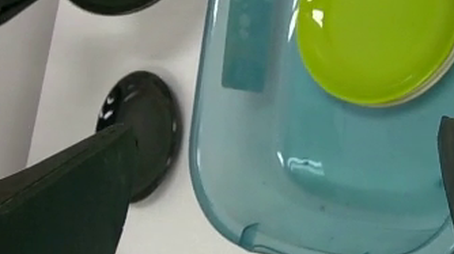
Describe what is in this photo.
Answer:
A translucent blue plastic container sits on a white surface, with a lime green plate resting in it over something pale. Round, shiny black dishes are to the left of the container. Dark parts, probably of the gripper, show at the left and right edges of the view.
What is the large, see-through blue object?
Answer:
It is a translucent blue plastic tub or tray.
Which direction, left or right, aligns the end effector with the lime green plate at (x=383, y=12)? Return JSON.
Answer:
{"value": "right"}
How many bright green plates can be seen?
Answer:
One.
